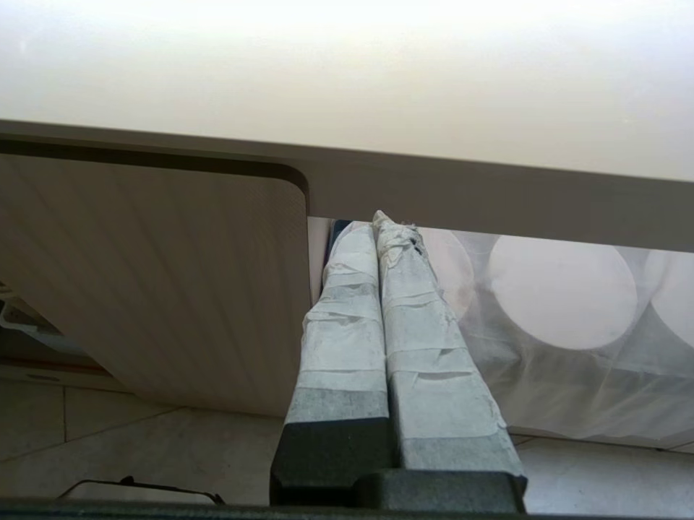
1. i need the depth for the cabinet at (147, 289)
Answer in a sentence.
In this image, the depth of the cabinet at (147, 289) is roughly 0.546m.
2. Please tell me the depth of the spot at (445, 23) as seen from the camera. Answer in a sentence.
The camera sees the spot at (445, 23) at a depth of 0.416m.
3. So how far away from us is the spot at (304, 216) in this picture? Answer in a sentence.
In camera coordinates, the spot at (304, 216) has a depth of 0.399m.
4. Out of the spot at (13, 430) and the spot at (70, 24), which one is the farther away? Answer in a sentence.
Between the spot at (13, 430) and the spot at (70, 24), the one lying at greater depth is the spot at (13, 430).
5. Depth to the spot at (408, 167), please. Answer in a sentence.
The z-distance from the camera to the spot at (408, 167) is 0.339m.
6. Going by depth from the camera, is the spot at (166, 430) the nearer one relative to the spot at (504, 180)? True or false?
false
